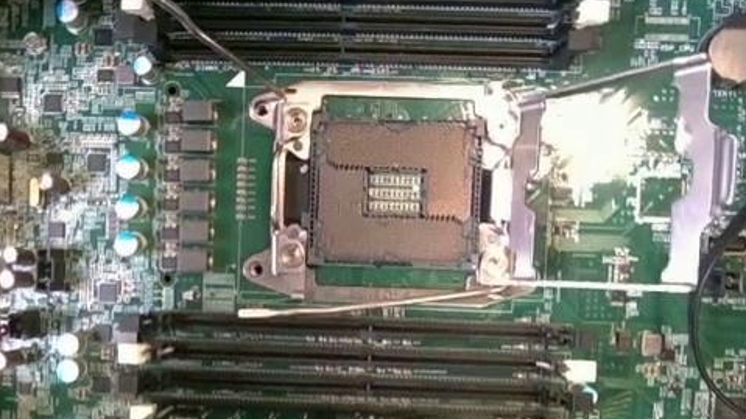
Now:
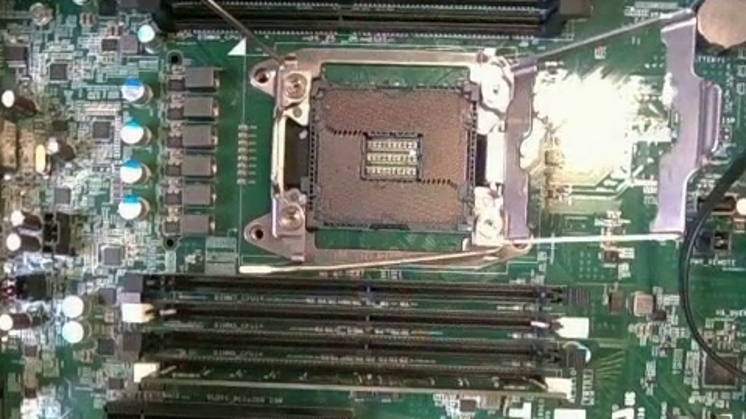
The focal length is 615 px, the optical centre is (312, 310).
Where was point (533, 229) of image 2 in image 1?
[539, 267]
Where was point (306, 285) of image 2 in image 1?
[306, 324]
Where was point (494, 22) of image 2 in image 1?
[500, 55]
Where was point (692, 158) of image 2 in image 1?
[705, 208]
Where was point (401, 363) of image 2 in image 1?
[403, 403]
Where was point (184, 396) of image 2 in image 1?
out of view
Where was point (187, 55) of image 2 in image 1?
[185, 86]
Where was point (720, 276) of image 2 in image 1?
[730, 315]
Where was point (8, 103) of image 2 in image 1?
[1, 137]
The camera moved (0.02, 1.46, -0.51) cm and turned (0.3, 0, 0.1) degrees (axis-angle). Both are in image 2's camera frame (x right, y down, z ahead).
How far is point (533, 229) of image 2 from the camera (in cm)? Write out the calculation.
In image 1: (539, 267)
Lens distortion: small
With the camera's turn undone = (539, 267) rotated by (-0.3, 0, -0.1) degrees = (539, 270)
Disparity in y = 270 − 229 = 41 px
Pixels from centre = 270 − 310 = -40 px
Depth = (focal length × move down − pixels from centre × move ahead) ÷ disparity = (615 × 1.46 − (-40) × (-0.51)) ÷ 41 = (897.9 − 20.4) ÷ 41 = 877.5 ÷ 41 = 21.4 cm
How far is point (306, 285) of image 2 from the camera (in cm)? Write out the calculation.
In image 1: (306, 324)
Lens distortion: small
With the camera's turn undone = (306, 324) rotated by (-0.3, 0, -0.1) degrees = (306, 327)
Disparity in y = 327 − 285 = 42 px
Pixels from centre = 327 − 310 = 17 px
Depth = (focal length × move down − pixels from centre × move ahead) ÷ disparity = (615 × 1.46 − 17 × (-0.51)) ÷ 42 = (897.9 − (-8.67)) ÷ 42 = 906.57 ÷ 42 = 21.6 cm
